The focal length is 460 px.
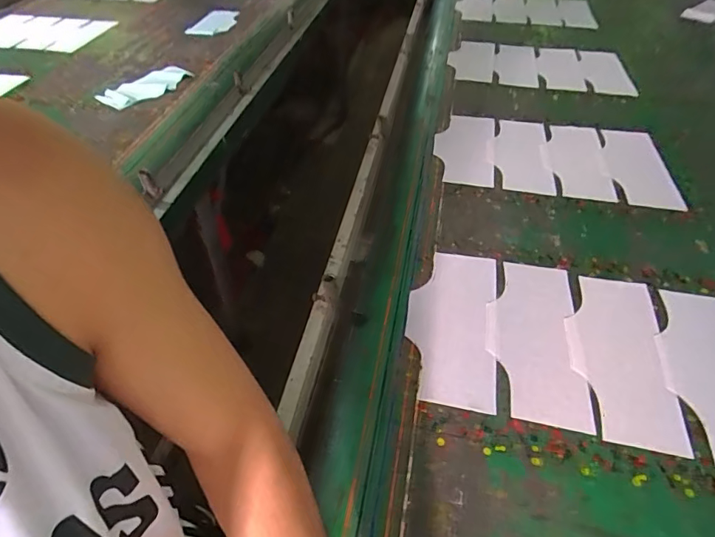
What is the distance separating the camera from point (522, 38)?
1.733 metres

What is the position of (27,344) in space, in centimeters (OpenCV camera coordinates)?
(-14.3, 3.3, 19.3)

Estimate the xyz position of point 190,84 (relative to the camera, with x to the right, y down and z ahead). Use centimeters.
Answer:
(-47.7, -52.5, 129.1)

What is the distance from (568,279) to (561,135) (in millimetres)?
514

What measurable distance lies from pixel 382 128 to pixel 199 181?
52.5 cm

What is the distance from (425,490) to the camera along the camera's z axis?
0.536 metres

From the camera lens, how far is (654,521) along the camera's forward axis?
0.527 metres

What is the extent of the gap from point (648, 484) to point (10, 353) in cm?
65.1

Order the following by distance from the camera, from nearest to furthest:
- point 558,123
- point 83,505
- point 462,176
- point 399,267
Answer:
point 83,505
point 399,267
point 462,176
point 558,123

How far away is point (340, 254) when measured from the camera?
2.731ft

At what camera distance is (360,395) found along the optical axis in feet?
2.053

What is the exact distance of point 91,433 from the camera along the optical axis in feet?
0.739

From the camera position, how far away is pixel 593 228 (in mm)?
874

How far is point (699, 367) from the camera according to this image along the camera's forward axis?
66.5 centimetres

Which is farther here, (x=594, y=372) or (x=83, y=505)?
(x=594, y=372)

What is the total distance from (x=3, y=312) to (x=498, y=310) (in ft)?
2.172

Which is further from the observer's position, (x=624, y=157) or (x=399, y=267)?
(x=624, y=157)

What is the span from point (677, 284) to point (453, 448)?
507 mm

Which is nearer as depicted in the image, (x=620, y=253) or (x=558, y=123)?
(x=620, y=253)

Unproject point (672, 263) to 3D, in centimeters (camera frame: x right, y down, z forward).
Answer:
(56.4, -0.9, 84.0)

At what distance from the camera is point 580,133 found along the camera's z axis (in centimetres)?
114.2

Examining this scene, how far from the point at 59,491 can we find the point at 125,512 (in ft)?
0.231

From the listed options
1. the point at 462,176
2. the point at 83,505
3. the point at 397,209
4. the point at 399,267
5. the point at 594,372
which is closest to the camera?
the point at 83,505
